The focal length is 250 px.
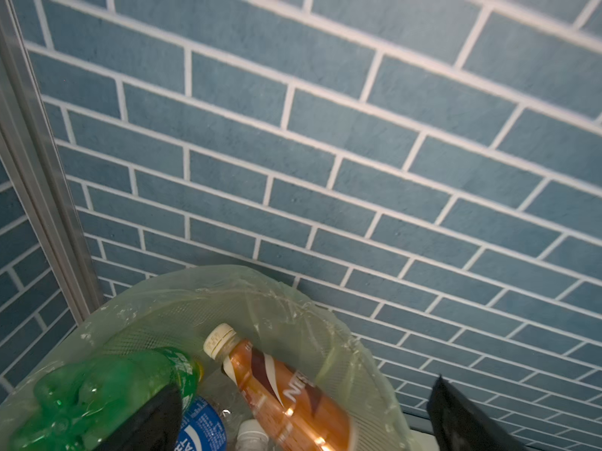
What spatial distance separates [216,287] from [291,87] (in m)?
0.19

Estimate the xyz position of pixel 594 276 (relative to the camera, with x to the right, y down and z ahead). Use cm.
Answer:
(33.9, 5.4, 28.4)

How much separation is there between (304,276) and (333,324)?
10.5cm

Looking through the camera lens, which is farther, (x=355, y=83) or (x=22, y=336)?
(x=22, y=336)

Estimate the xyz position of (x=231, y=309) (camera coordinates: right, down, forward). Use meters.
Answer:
(-0.073, 0.083, 0.260)

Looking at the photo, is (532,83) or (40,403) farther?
(532,83)

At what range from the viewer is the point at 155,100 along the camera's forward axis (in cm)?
25.7

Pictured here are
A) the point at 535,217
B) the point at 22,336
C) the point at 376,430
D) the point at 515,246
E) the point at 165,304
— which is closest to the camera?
the point at 376,430

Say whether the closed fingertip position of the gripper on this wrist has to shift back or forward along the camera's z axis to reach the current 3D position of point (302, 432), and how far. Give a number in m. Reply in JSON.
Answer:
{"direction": "forward", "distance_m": 0.120}

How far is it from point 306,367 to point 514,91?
0.31 metres

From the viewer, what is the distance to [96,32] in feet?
0.77

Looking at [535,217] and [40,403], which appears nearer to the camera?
[40,403]

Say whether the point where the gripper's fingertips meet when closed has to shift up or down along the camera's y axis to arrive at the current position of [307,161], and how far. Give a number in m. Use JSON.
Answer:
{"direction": "up", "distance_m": 0.118}

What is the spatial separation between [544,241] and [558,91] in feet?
0.48

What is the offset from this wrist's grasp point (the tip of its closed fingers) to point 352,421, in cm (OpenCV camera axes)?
(4.8, 11.3, 13.2)

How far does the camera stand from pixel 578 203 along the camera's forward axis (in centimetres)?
24.8

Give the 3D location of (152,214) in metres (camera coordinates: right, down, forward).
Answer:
(-0.189, -0.012, 0.326)

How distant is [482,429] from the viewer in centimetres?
6.2

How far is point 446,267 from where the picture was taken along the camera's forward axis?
1.009 feet

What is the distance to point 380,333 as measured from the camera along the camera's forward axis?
1.271ft

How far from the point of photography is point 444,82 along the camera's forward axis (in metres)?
0.22

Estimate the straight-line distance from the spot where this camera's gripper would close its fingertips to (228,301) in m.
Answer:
0.18

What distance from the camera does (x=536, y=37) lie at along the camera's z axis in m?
0.20

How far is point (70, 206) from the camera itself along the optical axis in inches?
13.03

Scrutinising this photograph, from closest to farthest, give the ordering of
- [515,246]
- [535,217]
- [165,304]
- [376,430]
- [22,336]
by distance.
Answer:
1. [376,430]
2. [165,304]
3. [535,217]
4. [515,246]
5. [22,336]

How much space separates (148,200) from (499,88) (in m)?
0.37

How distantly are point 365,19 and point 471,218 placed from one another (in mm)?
205
